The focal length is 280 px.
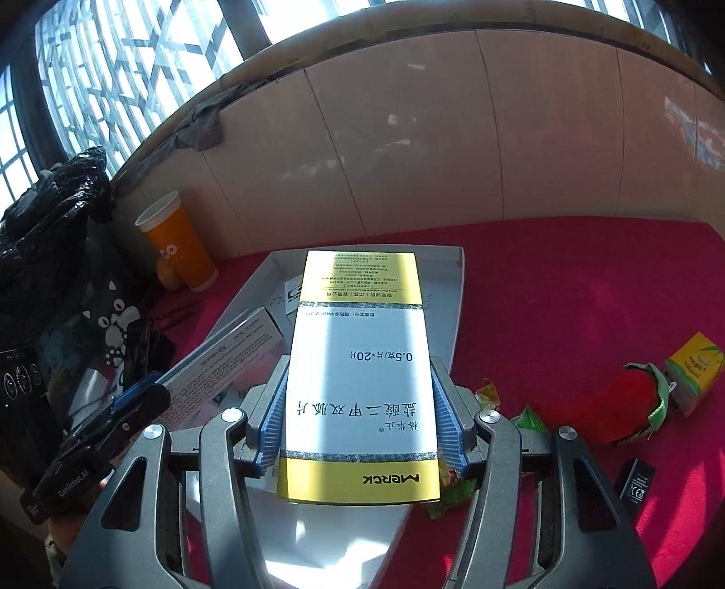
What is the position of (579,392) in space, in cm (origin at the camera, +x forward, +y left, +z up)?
(15.7, -17.1, -7.5)

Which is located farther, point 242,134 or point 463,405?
point 242,134

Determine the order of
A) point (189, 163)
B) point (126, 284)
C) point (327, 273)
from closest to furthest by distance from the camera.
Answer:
point (327, 273), point (189, 163), point (126, 284)

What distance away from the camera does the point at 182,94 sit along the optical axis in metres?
0.419

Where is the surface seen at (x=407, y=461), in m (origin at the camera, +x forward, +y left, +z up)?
(0.081, -0.016, -0.055)

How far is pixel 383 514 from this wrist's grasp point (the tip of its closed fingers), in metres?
0.116

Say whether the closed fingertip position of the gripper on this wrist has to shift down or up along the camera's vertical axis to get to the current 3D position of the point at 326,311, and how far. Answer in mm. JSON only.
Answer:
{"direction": "up", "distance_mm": 30}

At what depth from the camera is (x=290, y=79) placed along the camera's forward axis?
0.250 m

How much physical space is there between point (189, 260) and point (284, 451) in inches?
16.29

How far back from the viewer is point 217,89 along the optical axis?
27.9cm

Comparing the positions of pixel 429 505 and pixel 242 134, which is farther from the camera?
pixel 242 134

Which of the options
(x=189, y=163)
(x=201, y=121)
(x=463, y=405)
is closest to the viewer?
(x=463, y=405)

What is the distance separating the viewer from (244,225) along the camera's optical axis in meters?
0.421

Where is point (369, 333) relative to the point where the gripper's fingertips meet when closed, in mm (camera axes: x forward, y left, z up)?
(-17, -3, 21)

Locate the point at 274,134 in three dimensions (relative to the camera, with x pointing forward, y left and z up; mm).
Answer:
(304, 108, 208)

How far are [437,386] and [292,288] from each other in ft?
0.655

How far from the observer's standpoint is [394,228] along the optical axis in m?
0.380

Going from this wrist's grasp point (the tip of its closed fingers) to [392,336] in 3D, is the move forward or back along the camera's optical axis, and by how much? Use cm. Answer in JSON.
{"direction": "back", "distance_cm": 1.8}

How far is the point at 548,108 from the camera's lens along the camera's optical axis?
209 mm

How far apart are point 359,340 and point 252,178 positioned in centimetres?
34.5

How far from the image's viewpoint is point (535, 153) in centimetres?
25.4

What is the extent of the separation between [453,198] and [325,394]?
0.312 meters

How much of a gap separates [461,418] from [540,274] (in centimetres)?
24.2

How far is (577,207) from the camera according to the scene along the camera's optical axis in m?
0.281

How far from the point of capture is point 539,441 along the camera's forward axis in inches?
2.60

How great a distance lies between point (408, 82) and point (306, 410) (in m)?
0.317
